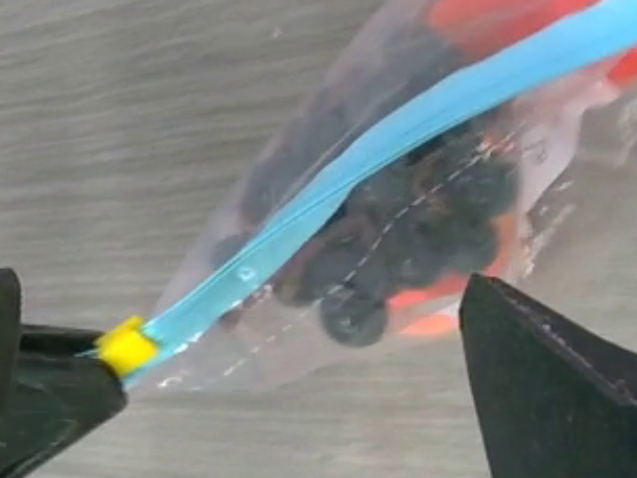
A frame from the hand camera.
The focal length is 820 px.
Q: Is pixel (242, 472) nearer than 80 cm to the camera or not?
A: Yes
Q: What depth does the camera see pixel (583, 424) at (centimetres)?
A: 10.1 cm
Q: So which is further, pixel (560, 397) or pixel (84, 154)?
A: Pixel (84, 154)
